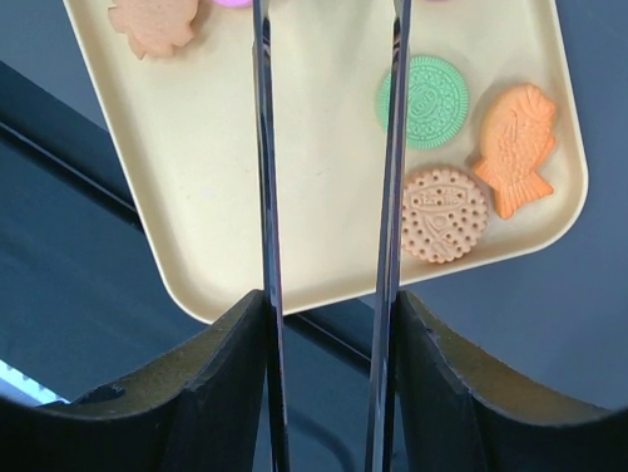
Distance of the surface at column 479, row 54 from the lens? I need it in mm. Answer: Approximately 232 mm.
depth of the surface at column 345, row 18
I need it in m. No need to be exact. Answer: The depth is 0.24 m.
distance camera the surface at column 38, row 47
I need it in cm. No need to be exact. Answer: Looks like 26 cm.
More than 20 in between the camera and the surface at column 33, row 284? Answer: no
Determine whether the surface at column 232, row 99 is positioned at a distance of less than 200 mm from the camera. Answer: no
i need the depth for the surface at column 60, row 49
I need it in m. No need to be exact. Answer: Its depth is about 0.26 m.
